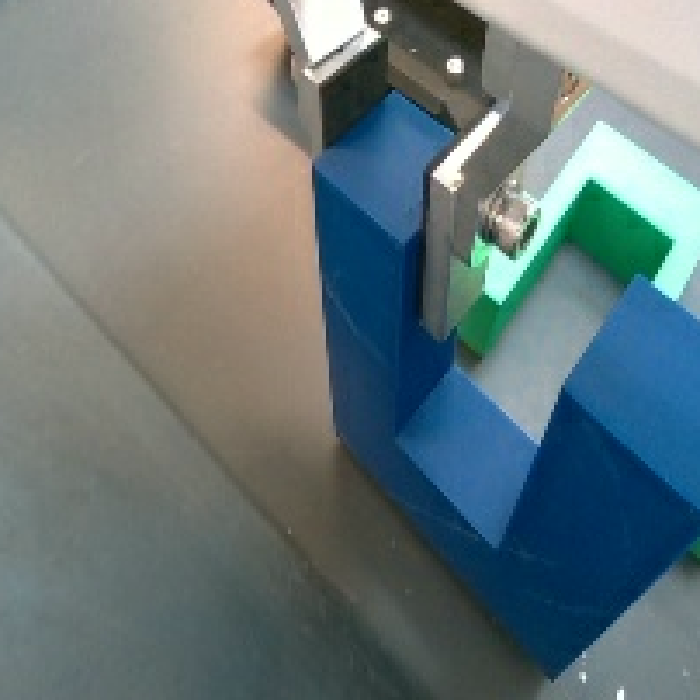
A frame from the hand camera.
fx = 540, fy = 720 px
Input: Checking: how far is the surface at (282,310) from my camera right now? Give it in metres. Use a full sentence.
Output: From where the picture was taken, the surface at (282,310) is about 0.240 m away.
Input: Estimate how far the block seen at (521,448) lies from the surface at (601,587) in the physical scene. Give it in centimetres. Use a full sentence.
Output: Taking depth into account, the surface at (601,587) and the block seen at (521,448) are 4.9 cm apart.
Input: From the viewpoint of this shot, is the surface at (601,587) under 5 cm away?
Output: No.
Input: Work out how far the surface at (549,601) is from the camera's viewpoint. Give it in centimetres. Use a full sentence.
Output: Looking through the camera, the surface at (549,601) is about 14.6 cm away.
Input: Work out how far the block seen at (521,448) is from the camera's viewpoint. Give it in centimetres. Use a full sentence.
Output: The estimated depth of the block seen at (521,448) from the camera is 16.8 cm.
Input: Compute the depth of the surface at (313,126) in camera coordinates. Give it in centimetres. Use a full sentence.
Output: The surface at (313,126) has a depth from the camera of 13.5 cm.
